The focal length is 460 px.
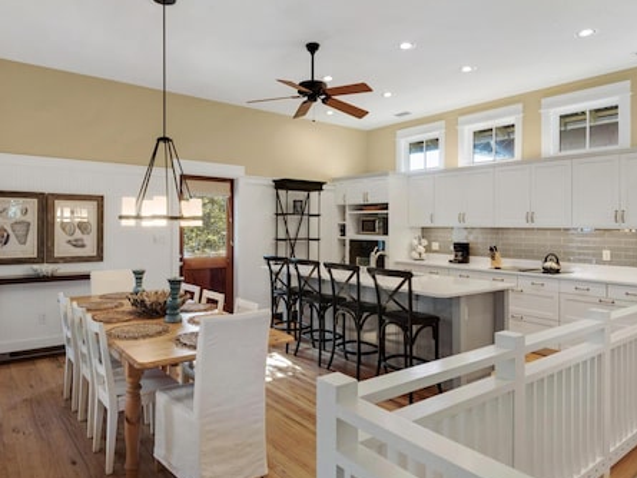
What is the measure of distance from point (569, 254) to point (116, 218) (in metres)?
5.24

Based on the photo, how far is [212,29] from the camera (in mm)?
3760

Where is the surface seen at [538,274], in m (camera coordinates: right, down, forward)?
(2.36, 0.37, 5.14)

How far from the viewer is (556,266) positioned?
206 inches

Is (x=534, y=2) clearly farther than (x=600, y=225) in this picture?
No

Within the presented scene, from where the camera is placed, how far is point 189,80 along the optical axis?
5.11 m

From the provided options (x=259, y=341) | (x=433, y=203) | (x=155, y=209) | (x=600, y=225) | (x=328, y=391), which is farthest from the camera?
(x=433, y=203)

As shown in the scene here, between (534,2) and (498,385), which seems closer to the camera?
(498,385)

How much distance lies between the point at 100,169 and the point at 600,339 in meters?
4.85

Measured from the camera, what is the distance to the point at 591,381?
247cm

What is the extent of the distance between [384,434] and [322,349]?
3.75 meters

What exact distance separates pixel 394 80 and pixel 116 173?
3369 mm

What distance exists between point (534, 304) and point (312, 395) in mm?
2750

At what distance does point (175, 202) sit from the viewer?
555 cm

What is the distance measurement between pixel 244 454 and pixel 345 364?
2.20 metres

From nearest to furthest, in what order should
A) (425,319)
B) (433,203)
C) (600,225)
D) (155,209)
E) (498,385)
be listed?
(498,385), (155,209), (425,319), (600,225), (433,203)

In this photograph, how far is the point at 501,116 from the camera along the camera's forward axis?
5.93 meters

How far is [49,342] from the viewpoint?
4.77 metres

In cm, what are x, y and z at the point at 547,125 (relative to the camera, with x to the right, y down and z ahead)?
(269, -135, 556)

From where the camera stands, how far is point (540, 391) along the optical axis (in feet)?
7.00

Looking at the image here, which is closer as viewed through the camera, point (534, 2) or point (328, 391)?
point (328, 391)

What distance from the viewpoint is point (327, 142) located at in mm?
7281

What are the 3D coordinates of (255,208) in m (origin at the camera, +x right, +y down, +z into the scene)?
(-0.90, -0.44, 6.42)
